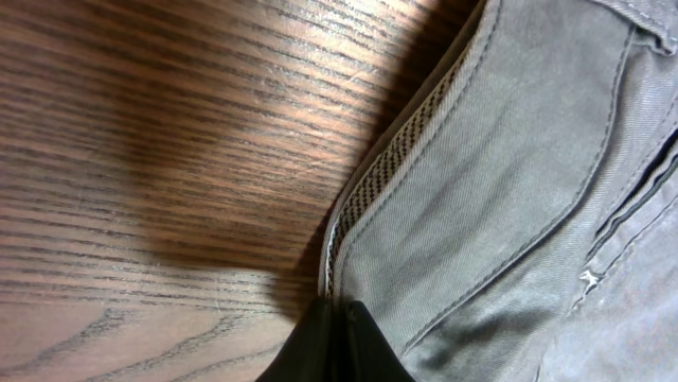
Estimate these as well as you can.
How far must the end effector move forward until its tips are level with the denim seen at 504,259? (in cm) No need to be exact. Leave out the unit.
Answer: 3
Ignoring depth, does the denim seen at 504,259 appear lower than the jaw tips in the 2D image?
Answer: no
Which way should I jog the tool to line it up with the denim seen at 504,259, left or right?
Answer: right
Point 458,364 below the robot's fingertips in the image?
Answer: yes
